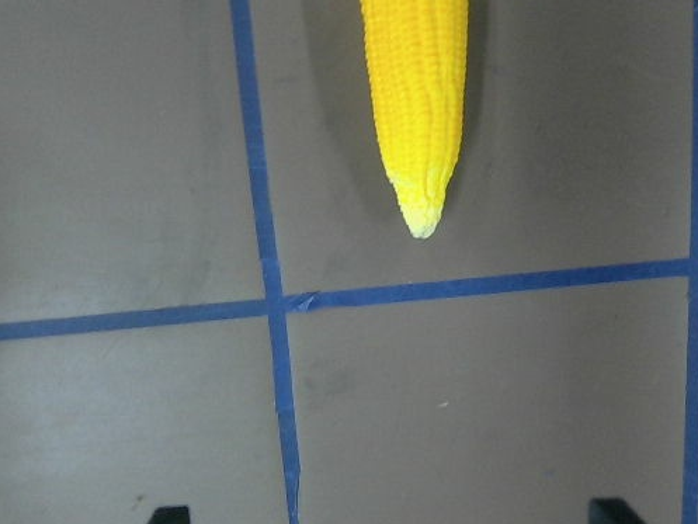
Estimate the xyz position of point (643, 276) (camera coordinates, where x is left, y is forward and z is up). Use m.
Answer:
(-0.167, 0.372, -0.008)

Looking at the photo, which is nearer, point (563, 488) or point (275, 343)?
point (275, 343)

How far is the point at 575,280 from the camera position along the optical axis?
0.372 meters

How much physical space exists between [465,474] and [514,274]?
0.413 feet

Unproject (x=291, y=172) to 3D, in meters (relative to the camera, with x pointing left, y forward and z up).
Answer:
(0.031, 0.354, 0.049)

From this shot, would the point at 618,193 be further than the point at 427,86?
Yes

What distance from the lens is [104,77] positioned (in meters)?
0.341

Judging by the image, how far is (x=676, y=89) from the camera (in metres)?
0.352

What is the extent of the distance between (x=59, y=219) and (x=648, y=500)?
386 millimetres

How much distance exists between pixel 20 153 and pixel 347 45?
184mm

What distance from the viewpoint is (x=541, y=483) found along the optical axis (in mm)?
396

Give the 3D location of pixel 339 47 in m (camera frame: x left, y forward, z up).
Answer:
(0.005, 0.343, 0.112)

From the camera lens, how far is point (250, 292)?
0.367 m

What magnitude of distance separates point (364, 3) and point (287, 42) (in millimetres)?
50

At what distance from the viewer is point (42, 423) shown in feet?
1.240

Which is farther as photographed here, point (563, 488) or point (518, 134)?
point (563, 488)

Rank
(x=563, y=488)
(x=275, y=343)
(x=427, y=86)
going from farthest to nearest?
(x=563, y=488) > (x=275, y=343) > (x=427, y=86)

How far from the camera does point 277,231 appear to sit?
0.360 m

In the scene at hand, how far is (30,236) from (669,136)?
1.157 feet

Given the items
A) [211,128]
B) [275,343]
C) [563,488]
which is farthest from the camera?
[563,488]

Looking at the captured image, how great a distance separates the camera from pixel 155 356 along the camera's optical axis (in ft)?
1.222

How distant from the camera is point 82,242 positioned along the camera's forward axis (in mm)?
358

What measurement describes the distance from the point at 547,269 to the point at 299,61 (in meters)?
0.177
